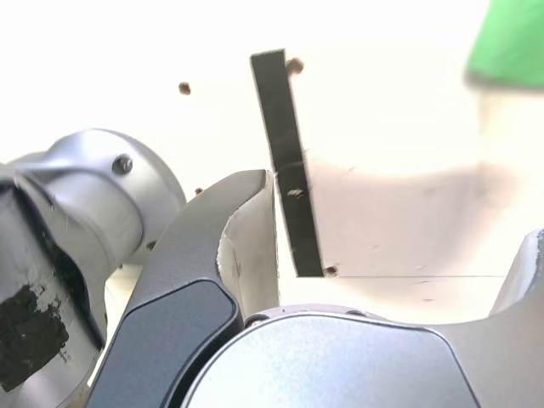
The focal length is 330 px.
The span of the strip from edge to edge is 18 mm.
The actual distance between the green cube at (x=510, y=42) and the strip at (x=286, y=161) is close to 118 mm.
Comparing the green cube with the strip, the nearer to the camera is the green cube.
